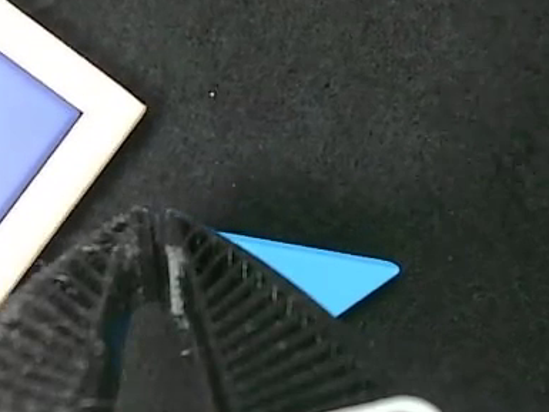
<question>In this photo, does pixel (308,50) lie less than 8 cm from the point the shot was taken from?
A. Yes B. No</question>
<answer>B</answer>
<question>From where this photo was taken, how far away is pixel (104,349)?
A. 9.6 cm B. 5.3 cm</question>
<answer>A</answer>
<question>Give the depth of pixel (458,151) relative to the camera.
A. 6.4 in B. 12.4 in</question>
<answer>A</answer>
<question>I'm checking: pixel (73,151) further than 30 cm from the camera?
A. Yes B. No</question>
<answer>B</answer>
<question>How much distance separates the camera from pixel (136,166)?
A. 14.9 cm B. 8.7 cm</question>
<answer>A</answer>
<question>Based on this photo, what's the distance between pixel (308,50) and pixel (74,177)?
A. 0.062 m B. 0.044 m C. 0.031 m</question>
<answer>A</answer>
